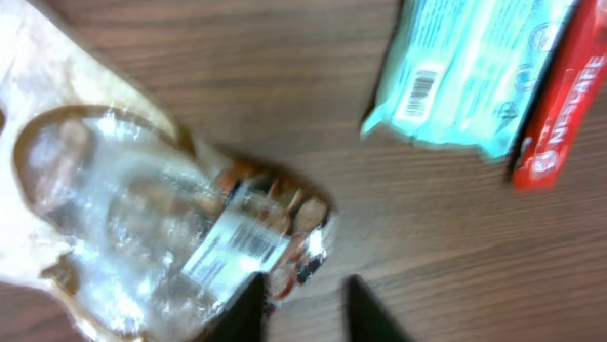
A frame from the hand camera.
From the lens, point (153, 323) is about 0.220 metres away.
Measured point to point, point (153, 323) and point (188, 205) are 0.095 metres apart.
Point (521, 279) is at a depth of 0.224 metres.
Point (21, 184) lies at roughly 0.187 metres from the camera.
Relative to the camera, point (448, 72) sits at a depth of 0.155 metres.
Point (188, 205) is at a depth of 0.185 metres.
The vector from point (521, 279) to point (386, 13) has a length of 0.197 metres.
The real-world distance between point (448, 72) and point (543, 6) is approximately 0.046 metres.
